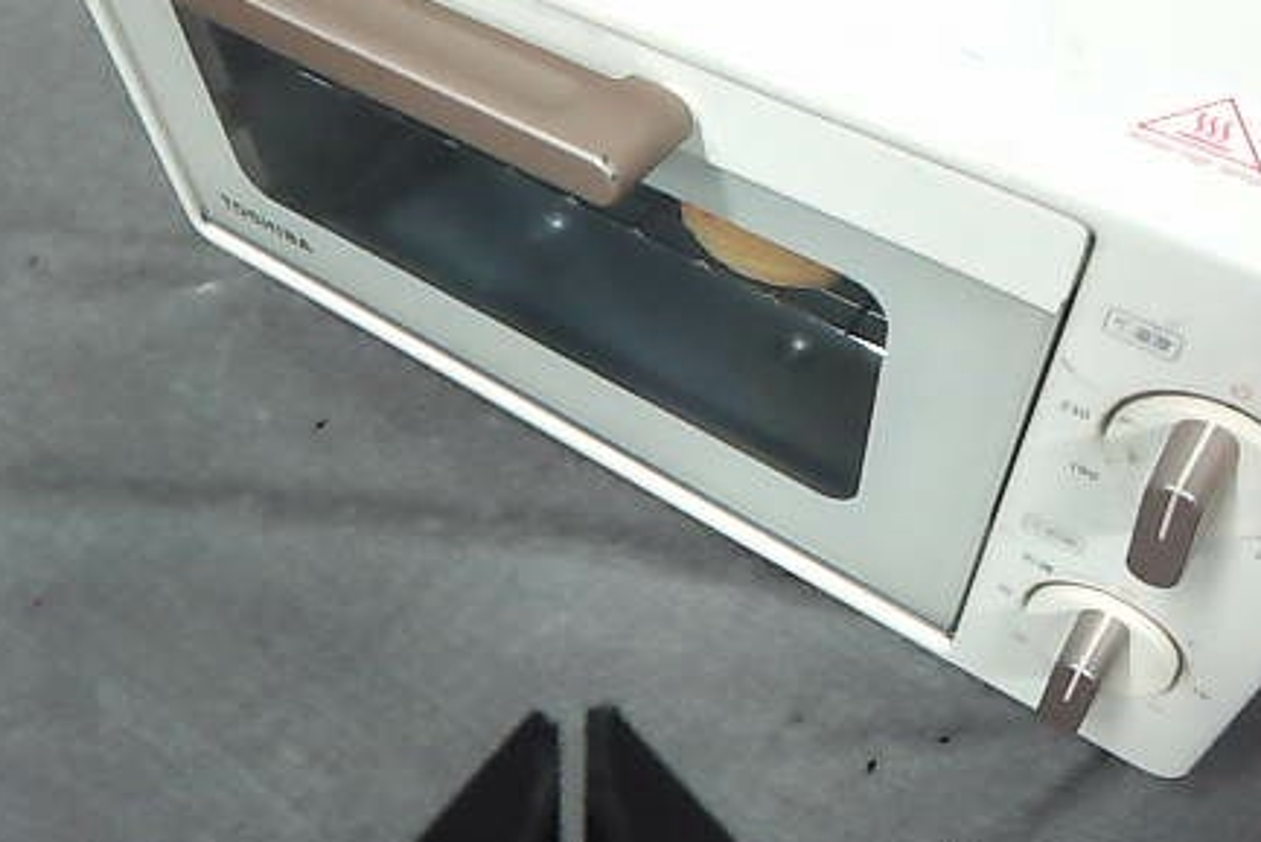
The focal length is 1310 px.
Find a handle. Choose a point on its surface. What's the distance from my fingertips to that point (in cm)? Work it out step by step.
Where the fingertips would meet: pixel (575, 754), depth ~ 12.3 cm
Handle: pixel (412, 50), depth ~ 27.6 cm
Forward = object depth - fingertip depth = 27.6 - 12.3 = 15.3 cm
Right of the fingertips ~ -3.3 cm
Down from the fingertips ~ -11.1 cm
Total distance = sqrt(forward**2 + right**2 + down**2) = sqrt(15.3**2 + (-3.3)**2 + (-11.1)**2) = 19.2 cm
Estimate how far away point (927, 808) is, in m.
0.369
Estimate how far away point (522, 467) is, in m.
0.444
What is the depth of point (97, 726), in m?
0.403
